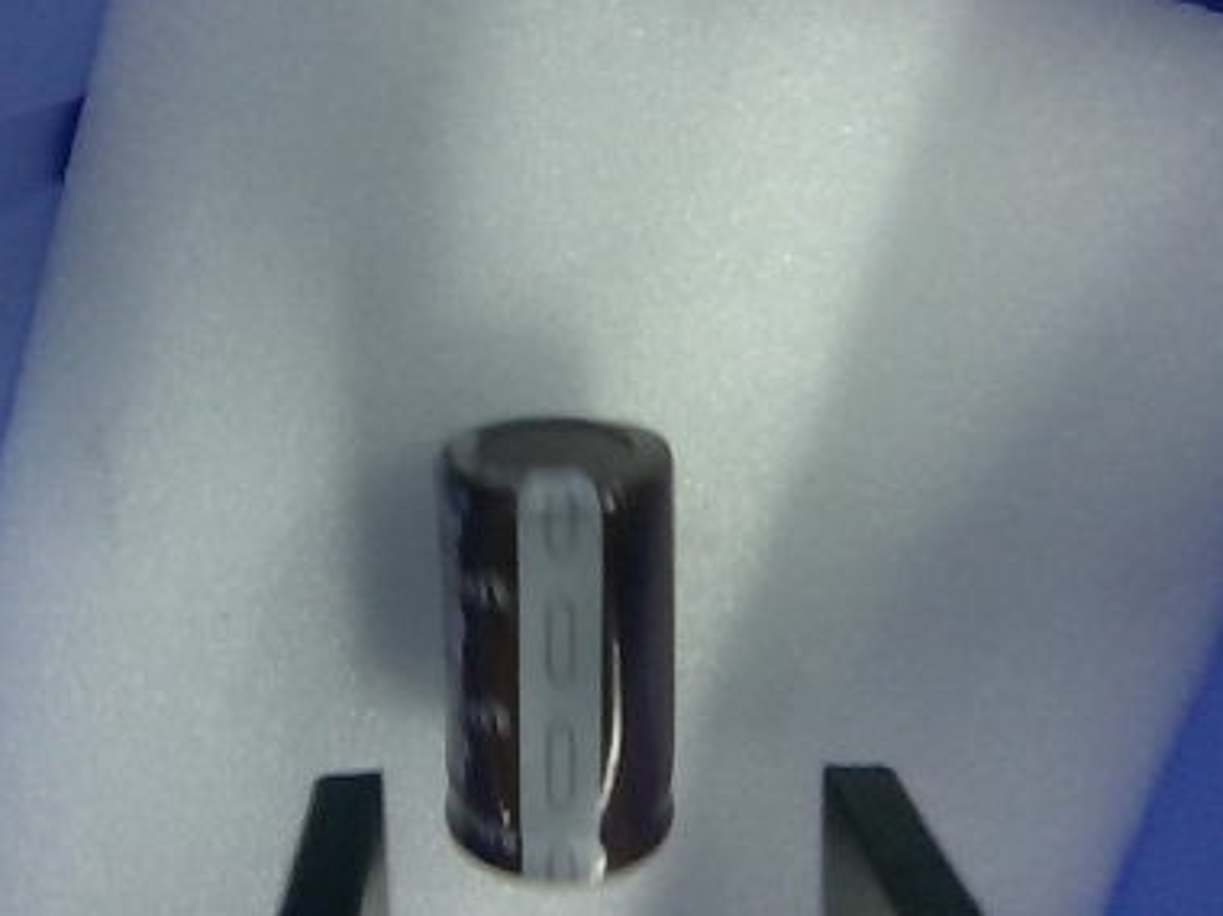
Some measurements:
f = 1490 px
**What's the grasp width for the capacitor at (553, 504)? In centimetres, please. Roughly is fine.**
3 cm, roughly.

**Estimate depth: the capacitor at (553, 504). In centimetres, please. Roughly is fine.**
Looks like 19 cm.

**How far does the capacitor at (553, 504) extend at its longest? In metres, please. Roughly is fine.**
I'd say 0.06 m.

